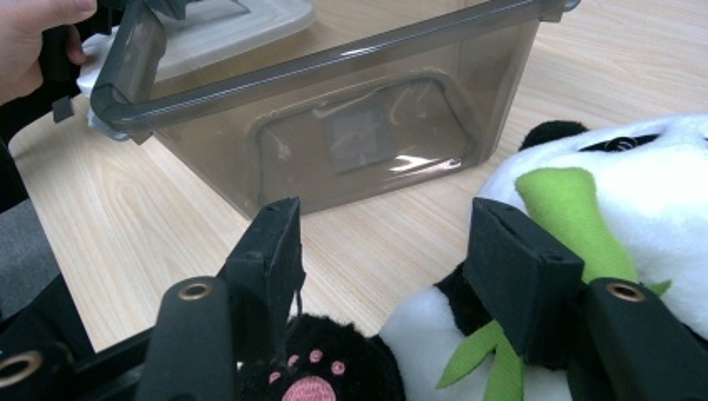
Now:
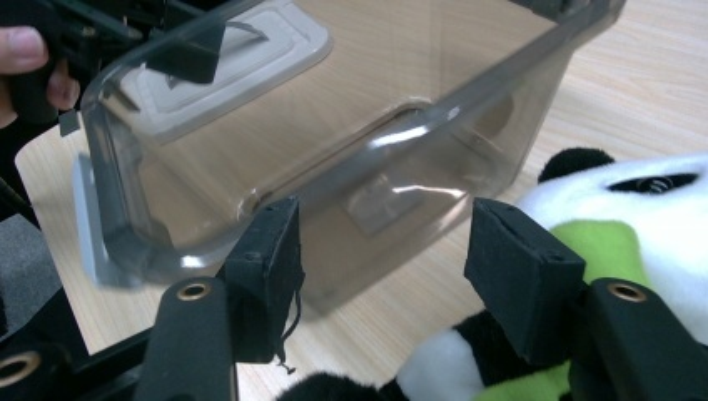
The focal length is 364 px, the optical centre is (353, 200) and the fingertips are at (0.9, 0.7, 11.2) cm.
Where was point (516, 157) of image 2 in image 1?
[491, 133]
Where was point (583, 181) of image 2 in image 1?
[557, 145]
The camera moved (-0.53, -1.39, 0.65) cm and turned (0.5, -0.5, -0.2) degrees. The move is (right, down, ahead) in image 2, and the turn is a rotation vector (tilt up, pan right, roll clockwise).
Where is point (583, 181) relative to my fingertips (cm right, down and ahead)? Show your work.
In image 1: (557, 145)
Lens distortion: small
Corrected for the turn = (557, 145) rotated by (-0.5, 0.5, 0.2) degrees = (561, 149)
Disparity in y = 149 − 181 = -32 px
Pixels from centre = 149 − 200 = -51 px
Depth = (focal length × move down − pixels from centre × move ahead) ÷ disparity = (364 × (-1.39) − (-51) × 0.65) ÷ (-32) = (-505.96 − (-33.15)) ÷ (-32) = -472.81 ÷ (-32) = 14.8 cm
Right of the camera = (x − centre x) × depth ÷ focal length = (583 − 353) × 14.8 ÷ 364 = 9.4 cm
Down from the camera = (y − centre y) × depth ÷ focal length = (181 − 200) × 14.8 ÷ 364 = -0.8 cm
Offset = (right, down, depth) − fingertips = (9.4, -0.8, 14.8) − (0.9, 0.7, 11.2) = (8.5, -1.5, 3.6) cm
Is that point where the fingertips would close? no
